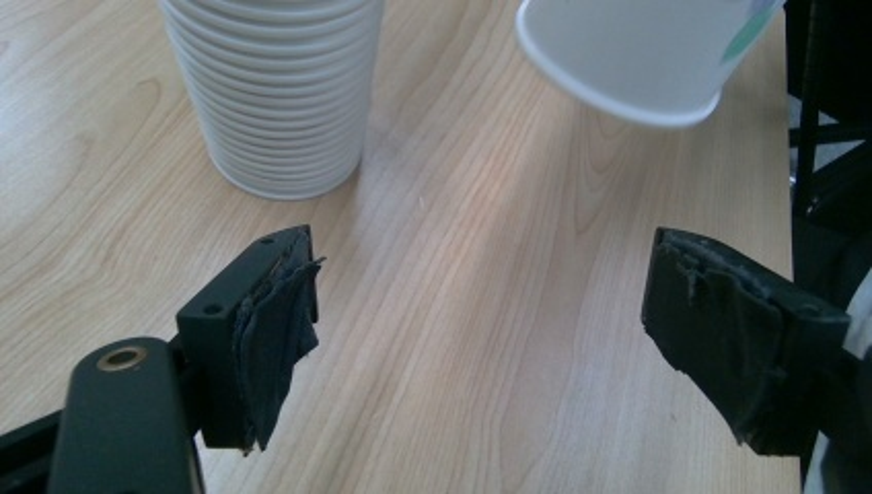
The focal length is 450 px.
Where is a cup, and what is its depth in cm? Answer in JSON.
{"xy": [274, 56], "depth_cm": 13.4}
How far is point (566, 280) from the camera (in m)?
0.216
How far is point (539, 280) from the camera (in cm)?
21.3
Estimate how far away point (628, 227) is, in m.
0.241
